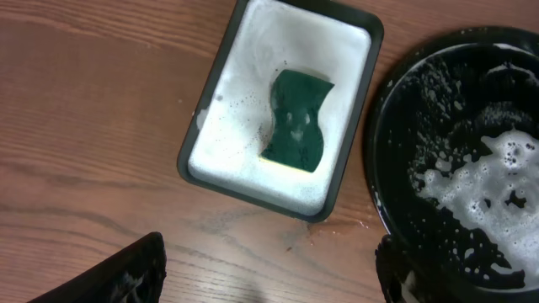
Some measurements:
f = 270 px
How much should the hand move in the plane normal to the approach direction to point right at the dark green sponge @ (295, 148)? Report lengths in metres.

right 0.027 metres / down 0.065 metres

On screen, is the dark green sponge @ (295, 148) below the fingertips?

no

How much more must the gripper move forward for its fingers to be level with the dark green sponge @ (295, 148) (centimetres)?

21.9 centimetres

